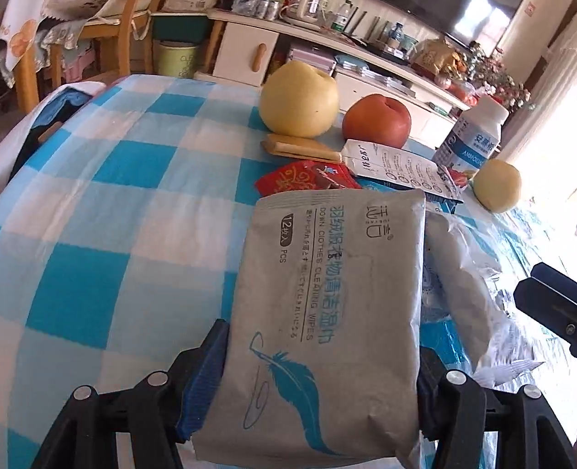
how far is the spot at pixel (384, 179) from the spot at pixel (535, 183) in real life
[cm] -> 198.6 centimeters
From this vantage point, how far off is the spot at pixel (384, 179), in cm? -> 23.3 centimeters
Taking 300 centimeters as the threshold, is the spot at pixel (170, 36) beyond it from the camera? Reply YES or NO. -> NO
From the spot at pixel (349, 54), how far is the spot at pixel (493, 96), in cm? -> 92.9 centimeters
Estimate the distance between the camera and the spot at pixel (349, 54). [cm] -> 115.7 centimeters
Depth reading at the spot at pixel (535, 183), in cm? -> 135.2 centimeters
